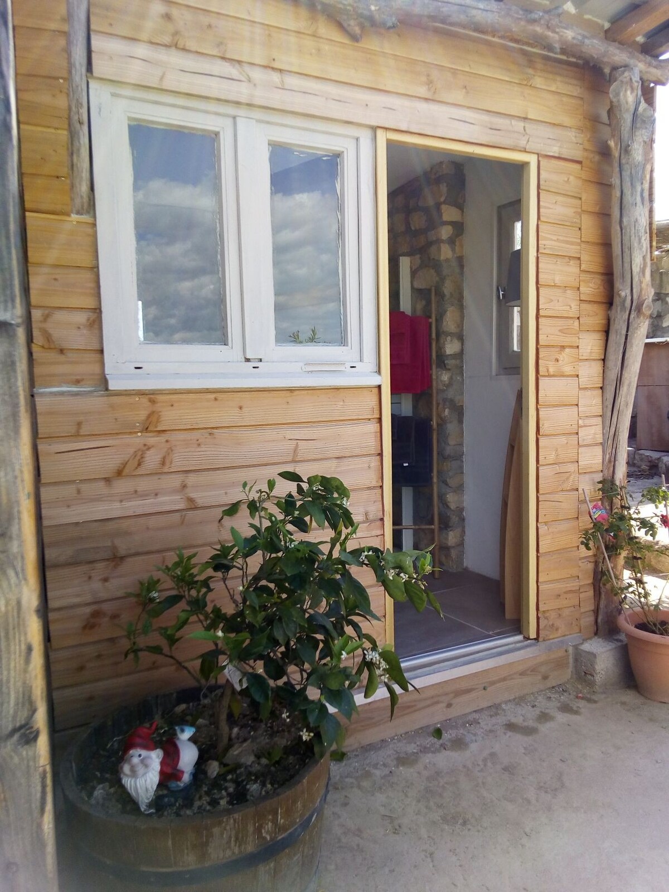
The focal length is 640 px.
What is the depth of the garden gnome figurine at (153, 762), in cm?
170.9
